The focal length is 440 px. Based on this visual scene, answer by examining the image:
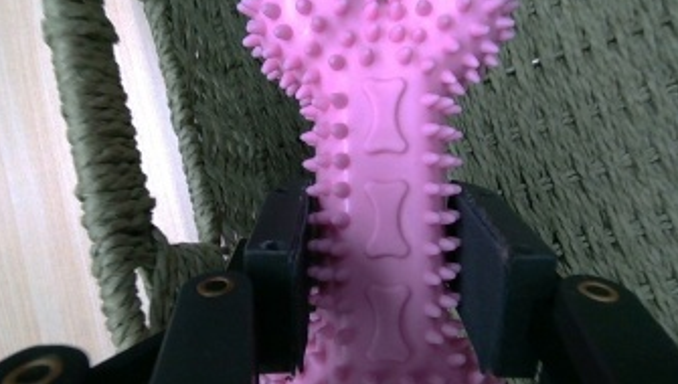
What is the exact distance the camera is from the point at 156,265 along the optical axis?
0.09 metres

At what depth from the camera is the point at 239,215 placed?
0.15 meters

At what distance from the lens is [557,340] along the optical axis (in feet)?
0.21

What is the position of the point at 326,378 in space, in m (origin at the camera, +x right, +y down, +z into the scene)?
(-0.002, 0.032, 0.075)

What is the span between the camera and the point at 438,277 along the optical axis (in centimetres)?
7.4

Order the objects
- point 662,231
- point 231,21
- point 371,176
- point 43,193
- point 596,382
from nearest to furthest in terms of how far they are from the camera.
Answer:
point 596,382 < point 371,176 < point 662,231 < point 231,21 < point 43,193

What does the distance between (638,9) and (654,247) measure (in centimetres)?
9.6

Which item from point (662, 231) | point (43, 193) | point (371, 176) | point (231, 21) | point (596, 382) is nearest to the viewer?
point (596, 382)

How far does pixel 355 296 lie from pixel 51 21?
0.08m

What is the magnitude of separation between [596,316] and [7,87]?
28.9cm

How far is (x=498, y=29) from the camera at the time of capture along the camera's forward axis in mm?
76

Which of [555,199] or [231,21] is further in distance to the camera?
[231,21]

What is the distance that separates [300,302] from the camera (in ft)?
0.23

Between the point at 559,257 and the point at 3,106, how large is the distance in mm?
288

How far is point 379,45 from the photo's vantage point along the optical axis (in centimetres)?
7.5

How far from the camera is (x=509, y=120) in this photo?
185 mm

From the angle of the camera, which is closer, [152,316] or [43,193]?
[152,316]

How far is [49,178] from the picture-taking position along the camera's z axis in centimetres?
22.9

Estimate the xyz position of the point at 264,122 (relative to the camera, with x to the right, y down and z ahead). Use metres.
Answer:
(-0.034, -0.032, 0.201)

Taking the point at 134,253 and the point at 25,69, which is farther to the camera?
the point at 25,69

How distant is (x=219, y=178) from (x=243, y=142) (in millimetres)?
40

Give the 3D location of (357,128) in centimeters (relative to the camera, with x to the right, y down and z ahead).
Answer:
(0.3, -1.1, 7.5)

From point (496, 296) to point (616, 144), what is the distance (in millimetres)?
144
